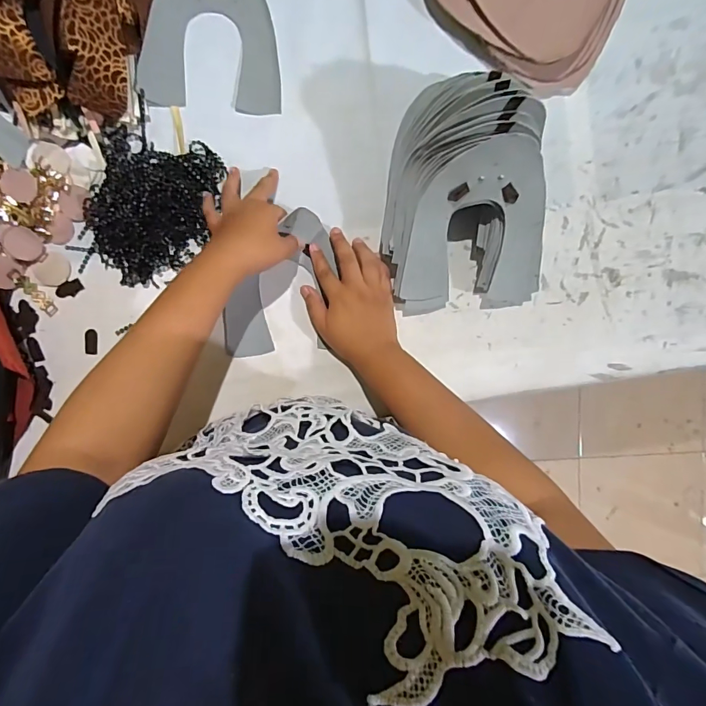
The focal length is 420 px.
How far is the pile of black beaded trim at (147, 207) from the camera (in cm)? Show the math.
Edge pixels: (165, 151), (133, 287)
True size ≈ 14.8 cm
Size in pixels = √((165 - 133)² + (287 - 151)²) = 140 px
Depth = focal length × true size / size in pixels = 420 × 14.8 / 140 = 44.4 cm
